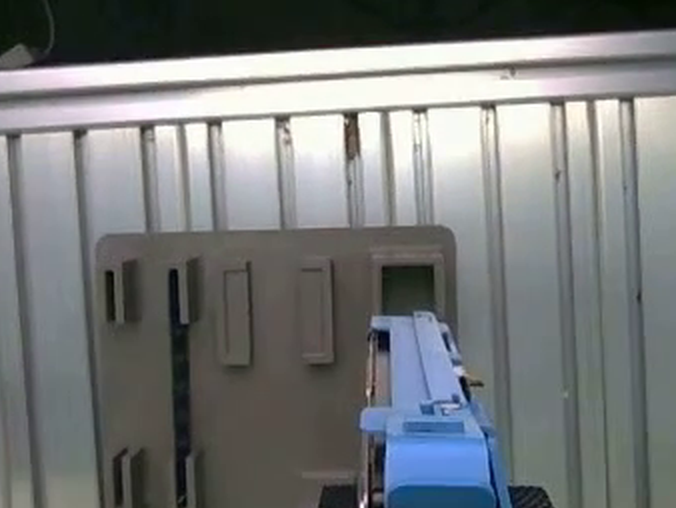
Operator: Estimate the true distance between the tray at pixel (273, 389) and the disk at pixel (433, 419). Answer in centimetres.
Robot: 32.7
Operator: Judging from the image, how far is the surface at (409, 145) from the surface at (25, 357), in centimetres?
Robot: 26.0
Operator: Report the depth value at the tray at pixel (273, 389). Answer in centimetres.
Robot: 46.4
Operator: closer one? the disk at pixel (433, 419) / the surface at (25, 357)
Robot: disk at pixel (433, 419)
Operator: Say whether the surface at (135, 387) sits closer to the lens than the surface at (411, 337) does. Return a boolean.
Robot: False
Operator: Estimate depth: the surface at (139, 399). Answer in centimetres.
Robot: 47.2
